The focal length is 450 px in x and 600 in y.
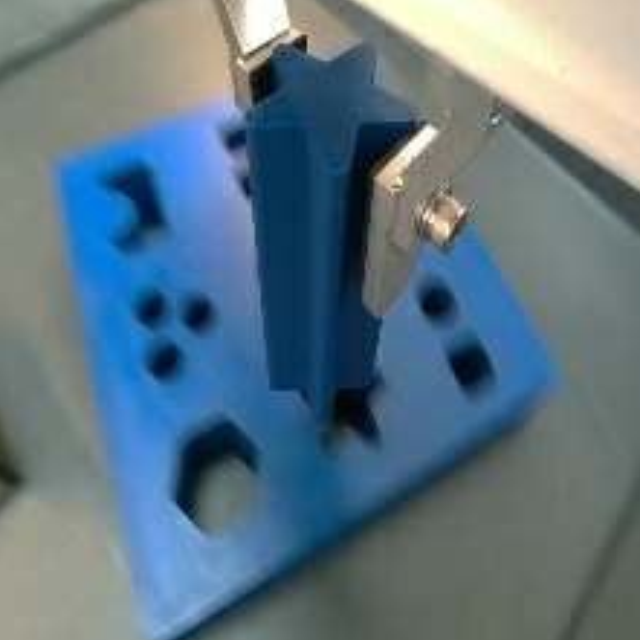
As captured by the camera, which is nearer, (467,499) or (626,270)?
(467,499)

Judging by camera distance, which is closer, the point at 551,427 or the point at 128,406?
the point at 128,406

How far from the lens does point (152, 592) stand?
0.20m

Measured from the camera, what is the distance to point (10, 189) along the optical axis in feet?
1.10

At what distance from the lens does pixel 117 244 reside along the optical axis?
10.41 inches

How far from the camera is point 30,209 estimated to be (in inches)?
12.99

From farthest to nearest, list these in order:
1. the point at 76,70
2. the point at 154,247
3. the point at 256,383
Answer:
the point at 76,70, the point at 154,247, the point at 256,383

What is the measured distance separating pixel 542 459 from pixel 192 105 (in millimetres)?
334

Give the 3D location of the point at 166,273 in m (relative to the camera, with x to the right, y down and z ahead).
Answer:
(-0.088, -0.020, 0.257)

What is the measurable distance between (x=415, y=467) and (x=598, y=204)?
25.5 cm

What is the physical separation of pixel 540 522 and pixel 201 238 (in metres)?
0.23

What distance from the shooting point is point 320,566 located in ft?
0.82

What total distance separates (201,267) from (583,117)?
220 millimetres

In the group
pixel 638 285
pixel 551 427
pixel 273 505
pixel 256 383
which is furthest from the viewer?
pixel 638 285

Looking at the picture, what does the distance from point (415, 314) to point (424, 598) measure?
0.12 meters

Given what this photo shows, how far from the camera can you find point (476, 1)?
0.07 meters

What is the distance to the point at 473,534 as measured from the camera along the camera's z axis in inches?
10.30

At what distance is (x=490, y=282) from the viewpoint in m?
0.27

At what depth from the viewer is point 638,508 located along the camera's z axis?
267 mm

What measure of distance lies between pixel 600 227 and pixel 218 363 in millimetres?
305

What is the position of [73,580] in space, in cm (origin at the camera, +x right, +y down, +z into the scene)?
(-13.3, 10.6, 23.9)

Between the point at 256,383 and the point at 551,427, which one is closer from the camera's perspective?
the point at 256,383

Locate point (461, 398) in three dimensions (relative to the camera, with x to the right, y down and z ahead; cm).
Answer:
(7.4, 3.1, 23.9)
